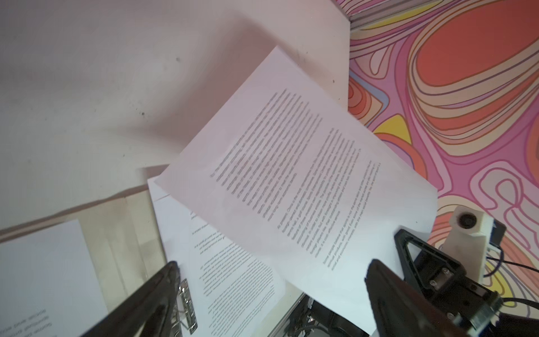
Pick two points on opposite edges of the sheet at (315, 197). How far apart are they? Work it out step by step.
True size ≈ 19.9 cm
Opposite edges: (261, 259), (373, 134)
Apparent size = √((373 − 261)² + (259 − 134)²) = 168 px
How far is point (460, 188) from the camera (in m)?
0.525
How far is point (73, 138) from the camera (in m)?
0.160
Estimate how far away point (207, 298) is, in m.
0.273
